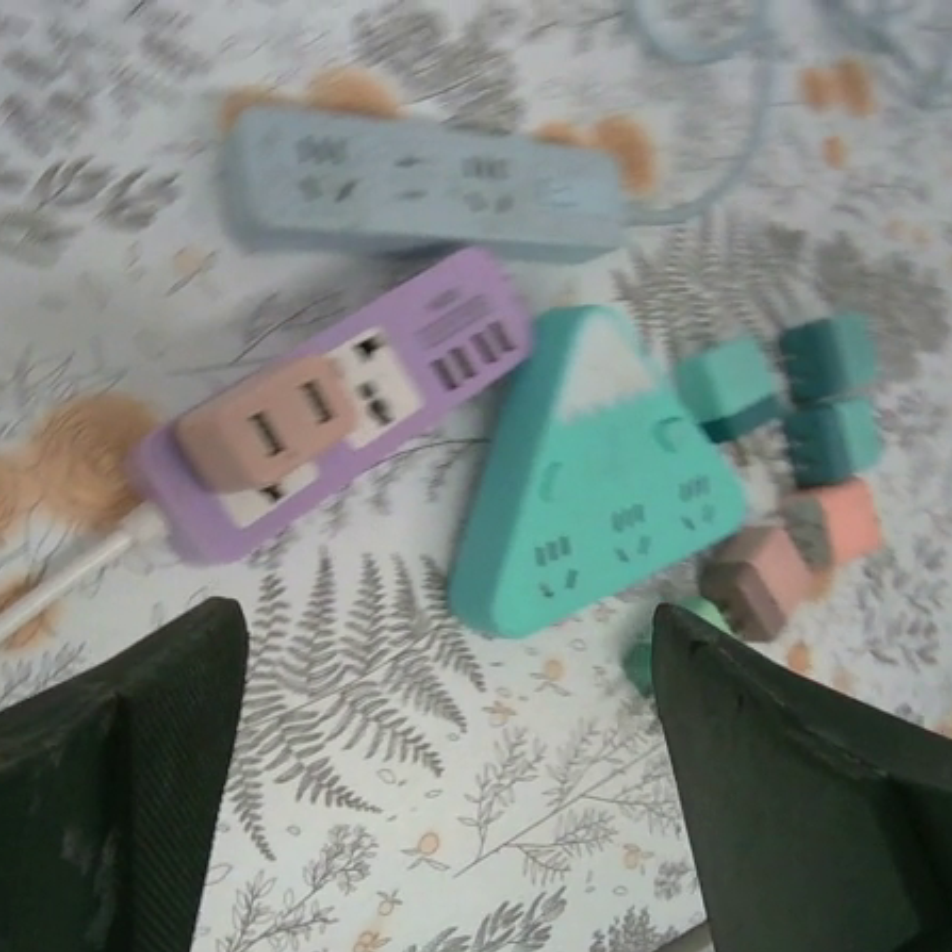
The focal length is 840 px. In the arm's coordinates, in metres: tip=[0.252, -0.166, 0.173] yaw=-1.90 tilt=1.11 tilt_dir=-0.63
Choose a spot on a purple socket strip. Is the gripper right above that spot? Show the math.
Purple socket strip: pixel (416, 352)
Spot straight below the gripper: (208, 629)
Offset right in the image: about 0.062 m
Offset up in the image: about 0.102 m
Image right, in the arm's axes = (cos(yaw), sin(yaw)) = (cos(-1.90), sin(-1.90)) = (-0.323, -0.946)
Image up, in the arm's axes = (-sin(yaw), cos(yaw)) = (0.946, -0.323)
Move = offset right * image right + offset up * image up = 0.062 * (-0.323, -0.946) + 0.102 * (0.946, -0.323) = (0.076, -0.092) m
Target = tip + move = (0.252, -0.166) + (0.076, -0.092) = (0.328, -0.258) m
Distance to move = sqrt(0.076^2 + (-0.092)^2) = 0.119 m
Lined up (within 0.02 m)? 0.119 >= 0.02, so no
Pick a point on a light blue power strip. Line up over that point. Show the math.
Light blue power strip: pixel (316, 179)
Spot straight below the gripper: (208, 629)
Offset right in the image: about 0.021 m
Offset up in the image: about 0.158 m
Image right, in the arm's axes = (cos(yaw), sin(yaw)) = (cos(-1.90), sin(-1.90)) = (-0.323, -0.946)
Image up, in the arm's axes = (-sin(yaw), cos(yaw)) = (0.946, -0.323)
Move = offset right * image right + offset up * image up = 0.021 * (-0.323, -0.946) + 0.158 * (0.946, -0.323) = (0.143, -0.071) m
Target = tip + move = (0.252, -0.166) + (0.143, -0.071) = (0.395, -0.237) m
Distance to move = sqrt(0.143^2 + (-0.071)^2) = 0.160 m
Lined up to begin with (within 0.02 m)? 0.160 >= 0.02, so no
